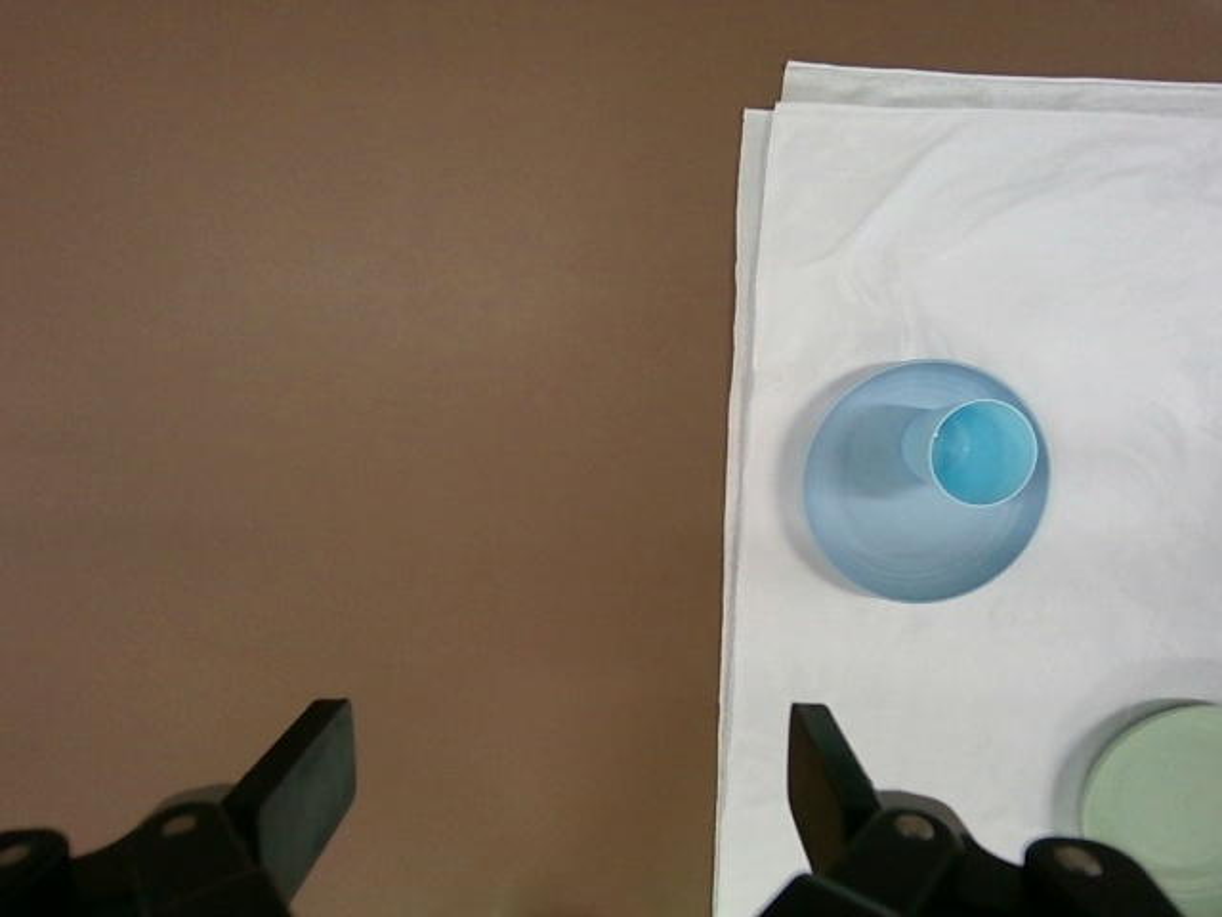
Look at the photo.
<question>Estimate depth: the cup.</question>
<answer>56.8 cm.</answer>
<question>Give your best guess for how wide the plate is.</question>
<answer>19.5 cm.</answer>
